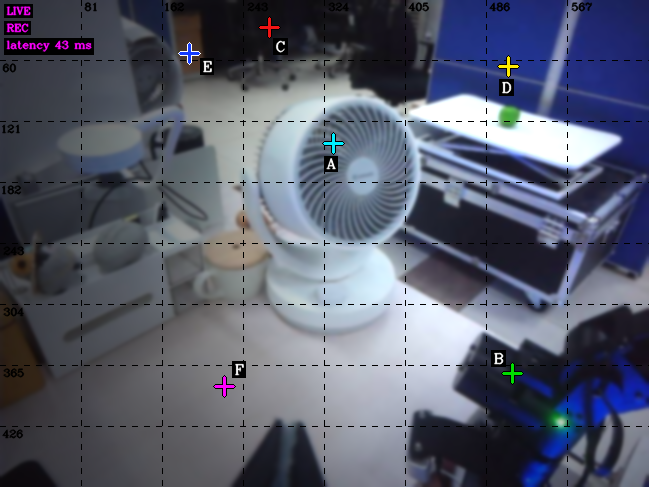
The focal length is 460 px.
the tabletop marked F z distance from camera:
59.9 centimeters
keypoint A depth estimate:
55.8 centimeters
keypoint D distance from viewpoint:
210.4 centimeters
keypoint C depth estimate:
438.8 centimeters
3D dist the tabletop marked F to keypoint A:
34.0 centimeters
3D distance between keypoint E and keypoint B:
465.5 centimeters
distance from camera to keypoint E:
436.0 centimeters
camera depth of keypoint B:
39.6 centimeters
